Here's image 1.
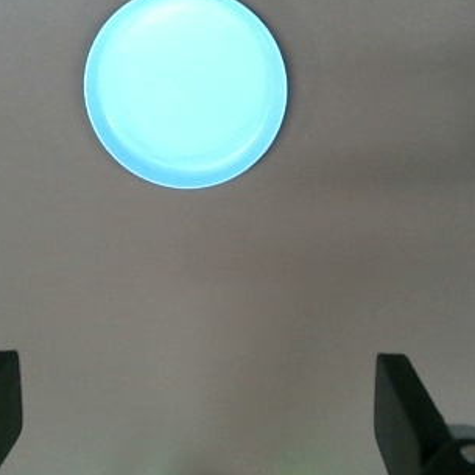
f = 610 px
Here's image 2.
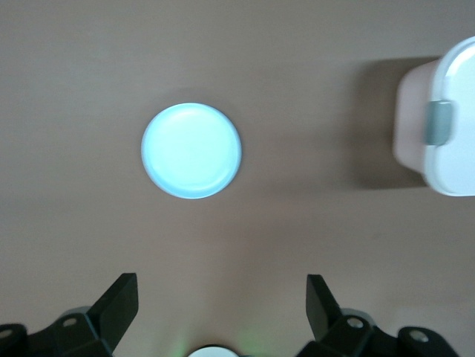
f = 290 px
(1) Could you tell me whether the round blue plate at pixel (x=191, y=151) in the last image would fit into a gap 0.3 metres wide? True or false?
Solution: true
